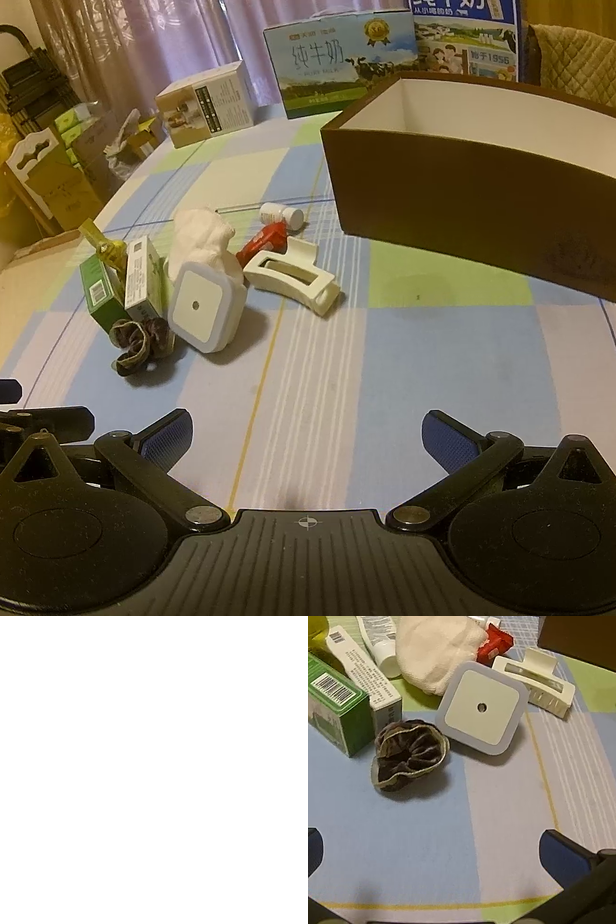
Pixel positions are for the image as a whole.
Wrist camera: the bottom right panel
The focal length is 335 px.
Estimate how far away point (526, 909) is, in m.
0.224
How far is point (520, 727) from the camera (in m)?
0.314
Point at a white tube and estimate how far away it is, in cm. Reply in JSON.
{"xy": [377, 635], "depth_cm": 35.1}
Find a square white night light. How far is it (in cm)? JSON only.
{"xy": [480, 705], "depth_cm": 27.1}
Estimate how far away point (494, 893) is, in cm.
23.0
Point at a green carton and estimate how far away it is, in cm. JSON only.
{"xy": [318, 700], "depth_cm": 24.2}
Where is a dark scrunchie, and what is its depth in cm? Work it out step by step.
Position in the image: (406, 753)
Endpoints: (389, 724), (419, 777)
Size in the image = sqrt((419 - 389)^2 + (777 - 724)^2) = 61 px
True size: about 4.5 cm
Depth = focal length * true size / size in the image = 335 * 4.5 / 61 = 24.7 cm
